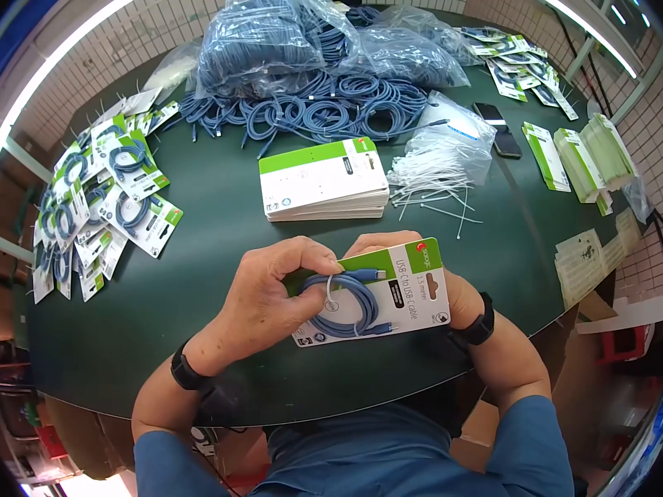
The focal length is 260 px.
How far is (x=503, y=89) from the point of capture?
0.497m

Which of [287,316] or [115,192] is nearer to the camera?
[287,316]

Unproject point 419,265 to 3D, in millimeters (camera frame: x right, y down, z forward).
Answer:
(79, 16, 219)

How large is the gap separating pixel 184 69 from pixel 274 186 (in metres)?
0.583

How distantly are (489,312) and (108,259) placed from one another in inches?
25.72

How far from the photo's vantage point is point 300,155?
1.228ft

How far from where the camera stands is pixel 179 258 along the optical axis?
0.386m

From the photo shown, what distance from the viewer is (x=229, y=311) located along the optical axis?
8.18 inches

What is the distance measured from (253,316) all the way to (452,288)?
0.207m

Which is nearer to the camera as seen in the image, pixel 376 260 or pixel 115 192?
pixel 376 260

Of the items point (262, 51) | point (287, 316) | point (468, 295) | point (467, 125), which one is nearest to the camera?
point (287, 316)

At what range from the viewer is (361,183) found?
1.157ft

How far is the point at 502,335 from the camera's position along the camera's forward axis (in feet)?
0.829

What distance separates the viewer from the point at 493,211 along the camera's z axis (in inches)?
15.23

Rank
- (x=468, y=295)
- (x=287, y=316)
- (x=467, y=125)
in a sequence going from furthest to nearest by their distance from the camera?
(x=467, y=125), (x=468, y=295), (x=287, y=316)

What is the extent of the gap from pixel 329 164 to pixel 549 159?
54.6 centimetres

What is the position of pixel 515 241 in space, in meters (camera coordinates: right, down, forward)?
(0.327, -0.012, 0.367)

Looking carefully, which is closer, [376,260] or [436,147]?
[376,260]

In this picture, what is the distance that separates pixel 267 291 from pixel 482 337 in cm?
25.0

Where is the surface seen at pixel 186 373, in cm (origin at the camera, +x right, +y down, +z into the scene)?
(-15.2, 13.2, 21.2)

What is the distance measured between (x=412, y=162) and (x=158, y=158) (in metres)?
0.528

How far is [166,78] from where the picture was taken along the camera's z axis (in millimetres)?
515

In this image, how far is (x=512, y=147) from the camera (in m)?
0.412
